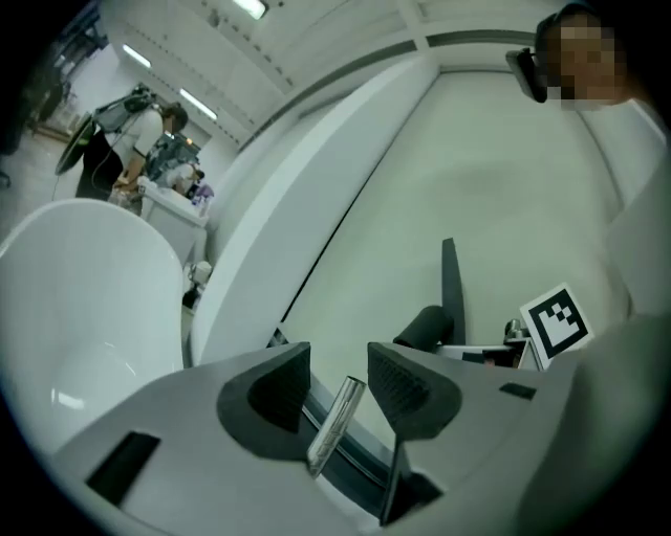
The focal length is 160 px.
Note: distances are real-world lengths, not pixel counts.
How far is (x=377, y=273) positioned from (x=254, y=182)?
1.45 m

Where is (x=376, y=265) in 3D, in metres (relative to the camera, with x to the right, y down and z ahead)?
(0.092, -0.001, 0.352)

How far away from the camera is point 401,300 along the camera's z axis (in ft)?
0.97

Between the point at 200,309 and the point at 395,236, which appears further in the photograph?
the point at 200,309

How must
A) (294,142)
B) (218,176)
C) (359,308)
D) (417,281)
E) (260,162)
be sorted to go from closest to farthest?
(417,281) < (359,308) < (294,142) < (260,162) < (218,176)

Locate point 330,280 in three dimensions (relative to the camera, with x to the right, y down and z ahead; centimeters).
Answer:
(-1.5, 3.7, 41.0)

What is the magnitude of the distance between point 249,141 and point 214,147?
124.2cm

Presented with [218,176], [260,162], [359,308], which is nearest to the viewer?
[359,308]

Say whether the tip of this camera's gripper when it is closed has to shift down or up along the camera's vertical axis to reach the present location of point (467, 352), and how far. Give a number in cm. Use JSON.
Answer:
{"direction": "down", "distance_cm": 2.9}

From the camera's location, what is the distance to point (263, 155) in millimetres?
1622

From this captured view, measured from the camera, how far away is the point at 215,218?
1.50m

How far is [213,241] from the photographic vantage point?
130.7 centimetres

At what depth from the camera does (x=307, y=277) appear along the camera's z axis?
0.47 m

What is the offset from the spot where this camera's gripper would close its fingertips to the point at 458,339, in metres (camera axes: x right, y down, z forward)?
(0.126, 0.028, 0.029)

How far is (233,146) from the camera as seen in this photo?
3.51 m

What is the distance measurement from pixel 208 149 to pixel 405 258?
5.74m

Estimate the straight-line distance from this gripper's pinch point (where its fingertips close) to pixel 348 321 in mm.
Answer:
241

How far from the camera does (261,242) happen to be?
0.35 meters

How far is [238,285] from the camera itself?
34.6 centimetres

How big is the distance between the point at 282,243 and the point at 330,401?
38.9cm

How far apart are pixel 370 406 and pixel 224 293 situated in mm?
403

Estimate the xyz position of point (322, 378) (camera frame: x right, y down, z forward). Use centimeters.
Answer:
(-3.2, 25.7, 31.5)

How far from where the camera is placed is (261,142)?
1.57 metres

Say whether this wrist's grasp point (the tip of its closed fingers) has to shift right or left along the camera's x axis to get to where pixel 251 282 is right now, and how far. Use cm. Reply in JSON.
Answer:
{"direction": "left", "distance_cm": 21.9}

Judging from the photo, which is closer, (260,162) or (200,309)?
(200,309)

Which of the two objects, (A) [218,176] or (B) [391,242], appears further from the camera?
(A) [218,176]

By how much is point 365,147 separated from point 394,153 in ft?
0.36
